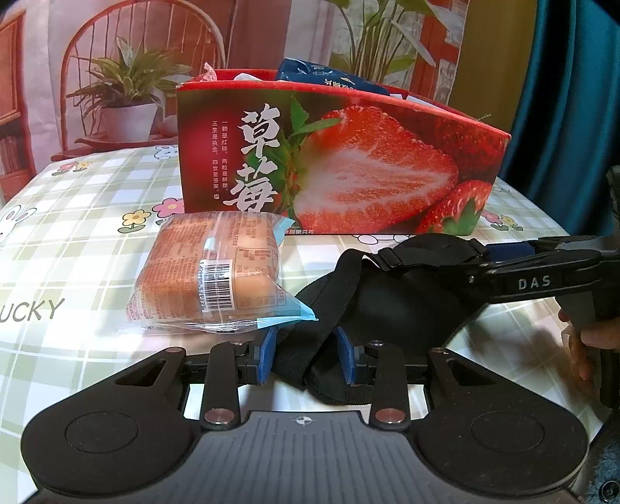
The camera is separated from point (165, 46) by 38.3cm.
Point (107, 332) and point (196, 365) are 11.4cm apart.
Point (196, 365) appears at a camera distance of 8.7cm.
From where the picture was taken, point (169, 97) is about 45.6cm away.
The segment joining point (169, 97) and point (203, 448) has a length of 59.4cm.
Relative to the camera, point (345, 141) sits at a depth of 20.0cm.
